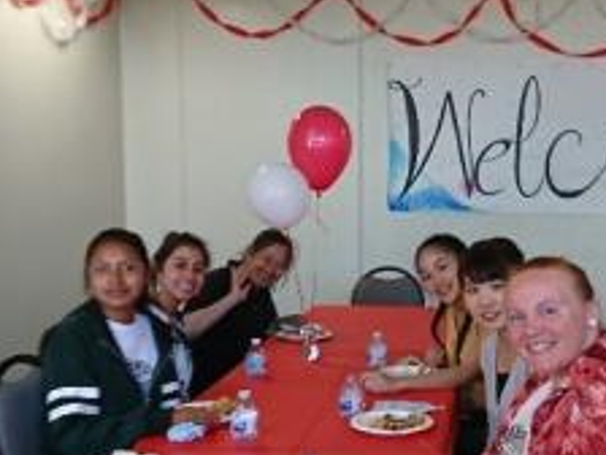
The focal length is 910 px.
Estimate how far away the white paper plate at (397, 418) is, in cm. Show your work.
Edges: (348, 422), (435, 419)
True size ≈ 23.7 cm
Size in the image = √((435 - 348)² + (422 - 419)²) = 87 px
Distance = focal length × true size / size in the image = 910 × 23.7 / 87 = 247.9 cm
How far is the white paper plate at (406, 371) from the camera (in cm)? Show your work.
Edges: (381, 375), (425, 364)
True size ≈ 14.9 cm
Size in the image = √((425 - 381)² + (375 - 364)²) = 45 px
Distance = focal length × true size / size in the image = 910 × 14.9 / 45 = 301.3 cm
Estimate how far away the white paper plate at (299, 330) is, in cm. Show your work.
Edges: (274, 331), (332, 336)
True size ≈ 24.2 cm
Size in the image = √((332 - 274)² + (336 - 331)²) = 58 px
Distance = focal length × true size / size in the image = 910 × 24.2 / 58 = 379.7 cm
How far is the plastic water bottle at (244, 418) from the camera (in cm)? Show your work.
Edges: (245, 389), (245, 442)
True size ≈ 13.8 cm
Size in the image = 442 - 389 = 53 px
Distance = focal length × true size / size in the image = 910 × 13.8 / 53 = 236.9 cm
